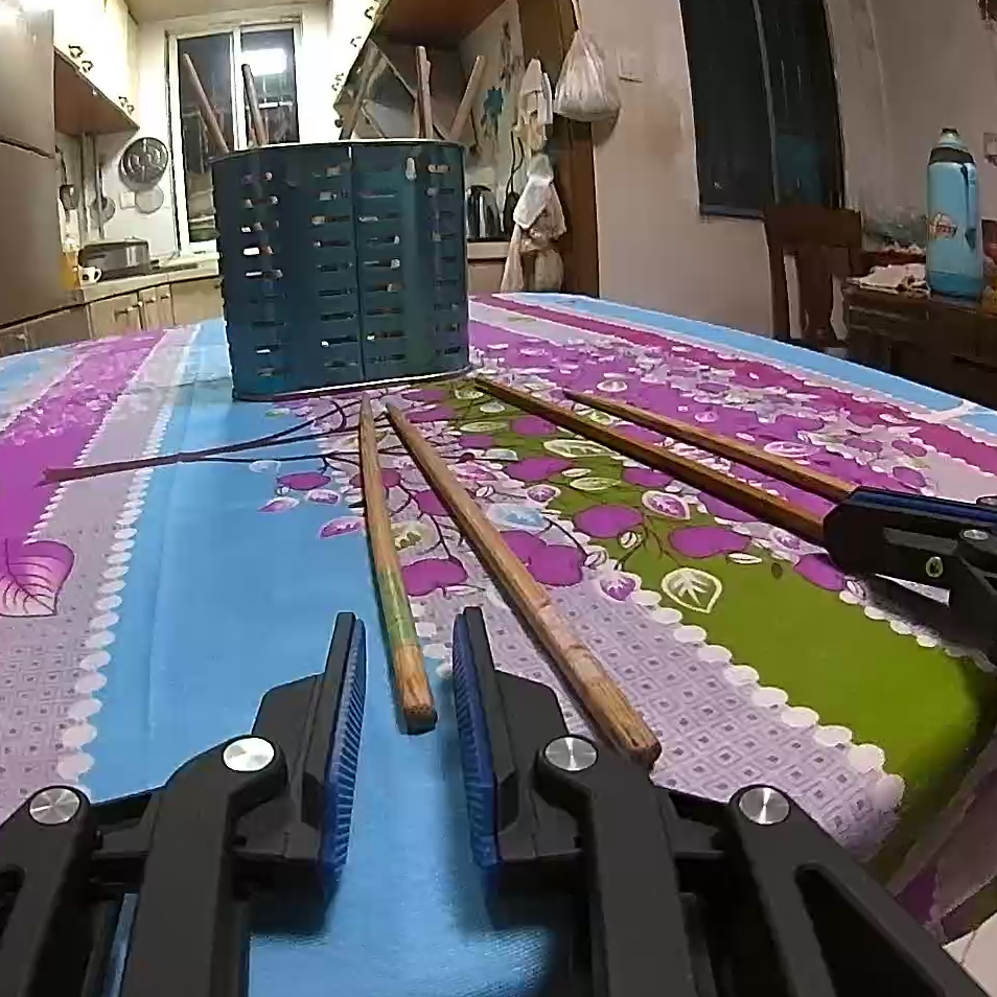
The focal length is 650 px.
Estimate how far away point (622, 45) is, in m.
1.41
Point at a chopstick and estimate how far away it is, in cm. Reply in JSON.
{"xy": [602, 698], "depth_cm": 10.9}
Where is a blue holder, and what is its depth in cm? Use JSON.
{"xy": [341, 245], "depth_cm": 33.4}
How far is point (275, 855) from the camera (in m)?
0.07
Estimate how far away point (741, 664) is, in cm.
11.9
